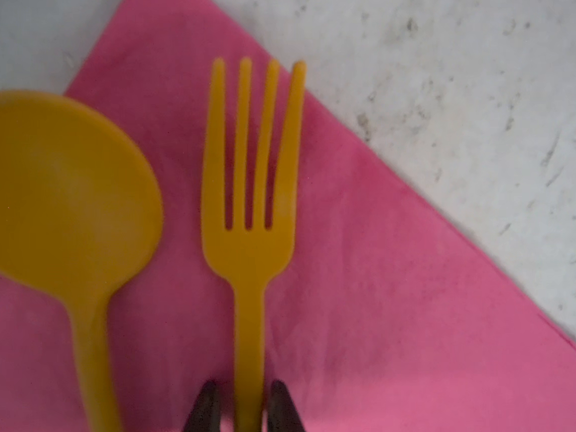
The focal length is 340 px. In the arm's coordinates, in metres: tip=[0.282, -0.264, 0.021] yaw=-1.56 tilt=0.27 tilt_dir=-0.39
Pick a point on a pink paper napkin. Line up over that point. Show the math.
Pink paper napkin: at (427, 330)
Where the gripper would land: (244, 405)
Gap right in the image ~ 0.052 m
Gap up in the image ~ 0.017 m
Image right, in the arm's axes = (cos(yaw), sin(yaw)) = (cos(-1.56), sin(-1.56)) = (0.011, -1.000)
Image up, in the arm's axes = (-sin(yaw), cos(yaw)) = (1.000, 0.011)
Move = gap right * image right + gap up * image up = 0.052 * (0.011, -1.000) + 0.017 * (1.000, 0.011) = (0.018, -0.052) m
Goal = tip + move = (0.282, -0.264) + (0.018, -0.052) = (0.300, -0.316) m
Distance to move = sqrt(0.018**2 + (-0.052)**2) = 0.055 m
Lined up before moving (within 0.02 m)? 0.055 >= 0.02, so no
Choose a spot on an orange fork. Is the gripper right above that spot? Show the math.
Orange fork: at (249, 253)
Where the gripper would land: (244, 405)
Gap right in the image ~ 0.000 m
Gap up in the image ~ 0.043 m
Image right, in the arm's axes = (cos(yaw), sin(yaw)) = (cos(-1.56), sin(-1.56)) = (0.011, -1.000)
Image up, in the arm's axes = (-sin(yaw), cos(yaw)) = (1.000, 0.011)
Move = gap right * image right + gap up * image up = 0.000 * (0.011, -1.000) + 0.043 * (1.000, 0.011) = (0.043, 0.000) m
Goal = tip + move = (0.282, -0.264) + (0.043, 0.000) = (0.325, -0.264) m
Distance to move = sqrt(0.043**2 + 0.000**2) = 0.043 m
Lined up (within 0.02 m)? 0.043 >= 0.02, so no
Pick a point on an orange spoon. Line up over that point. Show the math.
Orange spoon: at (50, 188)
Where the gripper would land: (244, 405)
Gap right in the image ~ -0.038 m
Gap up in the image ~ 0.059 m
Image right, in the arm's axes = (cos(yaw), sin(yaw)) = (cos(-1.56), sin(-1.56)) = (0.011, -1.000)
Image up, in the arm's axes = (-sin(yaw), cos(yaw)) = (1.000, 0.011)
Move = gap right * image right + gap up * image up = -0.038 * (0.011, -1.000) + 0.059 * (1.000, 0.011) = (0.059, 0.039) m
Goal = tip + move = (0.282, -0.264) + (0.059, 0.039) = (0.341, -0.225) m
Distance to move = sqrt(0.059**2 + 0.039**2) = 0.071 m
Lined up before moving (within 0.02 m)? 0.071 >= 0.02, so no
